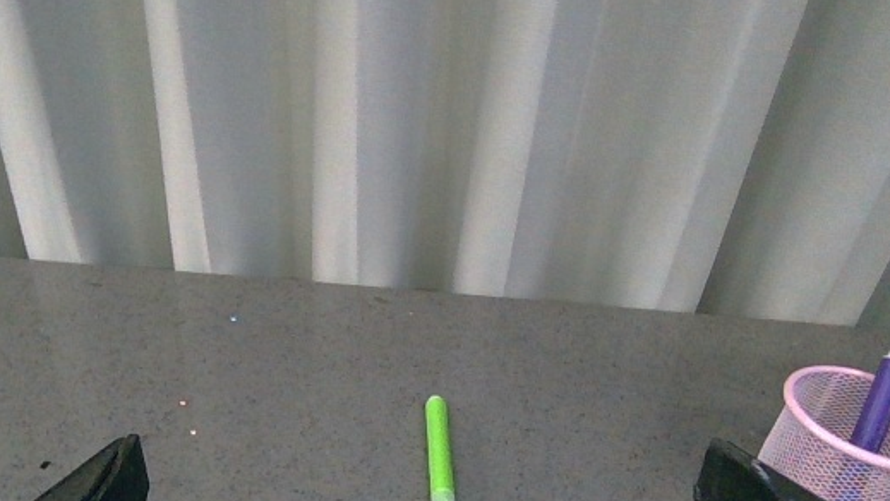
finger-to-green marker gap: 34.8cm
